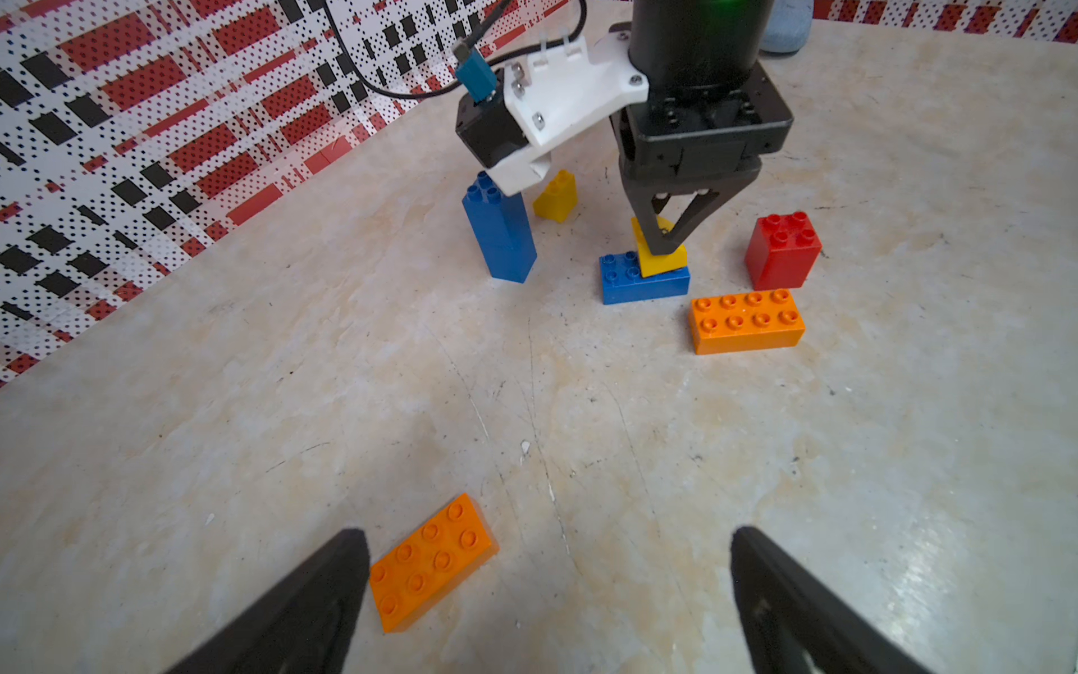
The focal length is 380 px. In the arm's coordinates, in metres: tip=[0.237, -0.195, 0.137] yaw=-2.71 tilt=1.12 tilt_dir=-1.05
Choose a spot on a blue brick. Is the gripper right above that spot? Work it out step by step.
Blue brick: pixel (633, 284)
Spot straight below the gripper: (590, 592)
Offset right in the image ≈ 0.045 m
Offset up in the image ≈ 0.175 m
Image right, in the arm's axes = (cos(yaw), sin(yaw)) = (cos(-2.71), sin(-2.71)) = (-0.908, -0.418)
Image up, in the arm's axes = (-sin(yaw), cos(yaw)) = (0.418, -0.908)
Move = offset right × image right + offset up × image up = 0.045 × (-0.908, -0.418) + 0.175 × (0.418, -0.908) = (0.032, -0.178) m
Target = tip + move = (0.237, -0.195) + (0.032, -0.178) = (0.269, -0.373) m
Distance to move = √(0.032² + (-0.178)²) = 0.181 m
Lined up (within 0.02 m)? 0.181 ≥ 0.02, so no
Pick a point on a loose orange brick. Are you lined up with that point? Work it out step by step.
Loose orange brick: pixel (432, 559)
Spot straight below the gripper: (590, 592)
Offset right in the image ≈ -0.081 m
Offset up in the image ≈ 0.013 m
Image right, in the arm's axes = (cos(yaw), sin(yaw)) = (cos(-2.71), sin(-2.71)) = (-0.908, -0.418)
Image up, in the arm's axes = (-sin(yaw), cos(yaw)) = (0.418, -0.908)
Move = offset right × image right + offset up × image up = -0.081 × (-0.908, -0.418) + 0.013 × (0.418, -0.908) = (0.079, 0.022) m
Target = tip + move = (0.237, -0.195) + (0.079, 0.022) = (0.316, -0.173) m
Distance to move = √(0.079² + 0.022²) = 0.082 m
Lined up (within 0.02 m)? 0.082 ≥ 0.02, so no
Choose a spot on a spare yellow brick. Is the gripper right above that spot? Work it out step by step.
Spare yellow brick: pixel (558, 196)
Spot straight below the gripper: (590, 592)
Offset right in the image ≈ -0.006 m
Offset up in the image ≈ 0.277 m
Image right, in the arm's axes = (cos(yaw), sin(yaw)) = (cos(-2.71), sin(-2.71)) = (-0.908, -0.418)
Image up, in the arm's axes = (-sin(yaw), cos(yaw)) = (0.418, -0.908)
Move = offset right × image right + offset up × image up = -0.006 × (-0.908, -0.418) + 0.277 × (0.418, -0.908) = (0.121, -0.249) m
Target = tip + move = (0.237, -0.195) + (0.121, -0.249) = (0.358, -0.444) m
Distance to move = √(0.121² + (-0.249)²) = 0.277 m
Lined up (within 0.02 m)? 0.277 ≥ 0.02, so no
